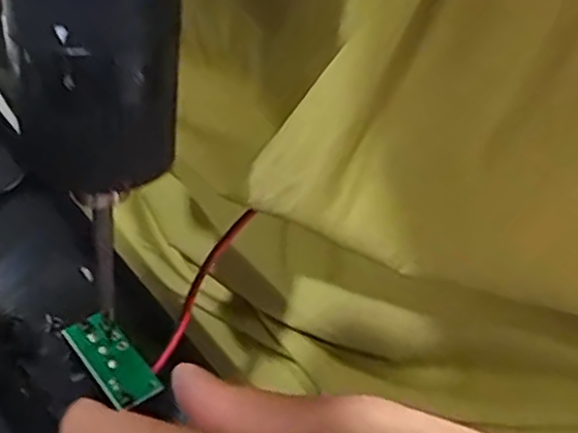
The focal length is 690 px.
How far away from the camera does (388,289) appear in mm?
234

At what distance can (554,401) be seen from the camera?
0.777ft

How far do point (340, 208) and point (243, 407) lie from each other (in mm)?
55

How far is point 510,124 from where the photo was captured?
153mm

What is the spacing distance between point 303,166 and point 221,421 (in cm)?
6.4

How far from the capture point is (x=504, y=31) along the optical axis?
0.473 ft

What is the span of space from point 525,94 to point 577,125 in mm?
11

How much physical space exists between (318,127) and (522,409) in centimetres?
12.6

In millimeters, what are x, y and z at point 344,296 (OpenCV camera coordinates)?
(16, 26, 239)

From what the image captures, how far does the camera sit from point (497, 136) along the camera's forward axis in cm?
15.5

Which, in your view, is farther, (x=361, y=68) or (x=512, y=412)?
(x=512, y=412)

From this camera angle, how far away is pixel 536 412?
0.238 m

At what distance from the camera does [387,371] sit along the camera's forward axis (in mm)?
250

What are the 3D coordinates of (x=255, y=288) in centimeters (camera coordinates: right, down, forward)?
(-1.4, 2.7, 26.1)

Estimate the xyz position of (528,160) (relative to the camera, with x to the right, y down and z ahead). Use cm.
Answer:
(4.7, -1.2, 15.4)

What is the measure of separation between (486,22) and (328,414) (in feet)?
0.288

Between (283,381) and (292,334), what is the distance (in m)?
0.035

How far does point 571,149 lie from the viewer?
0.488ft

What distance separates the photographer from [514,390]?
24.0 centimetres
